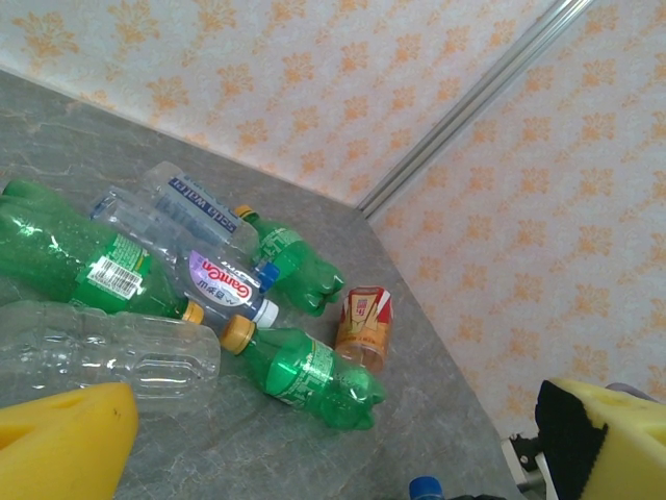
Prompt: Straight-line from the fingertips, is the green bottle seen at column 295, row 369 further than 0.2 metres away? Return a boolean.
Response: True

Prompt: Tell me whether the green bottle needs to go down or up in the image to reach the round blue cap seen at column 269, row 271.
Response: Up

Prompt: Horizontally speaking, would a leftward step take the gripper away from the round blue cap seen at column 269, row 271? Return a boolean.
Response: False

Prompt: If we drive the gripper forward 0.63 metres, do the fingertips go past the point where they'd be even with the round blue cap seen at column 269, row 271? Return a boolean.
Response: True

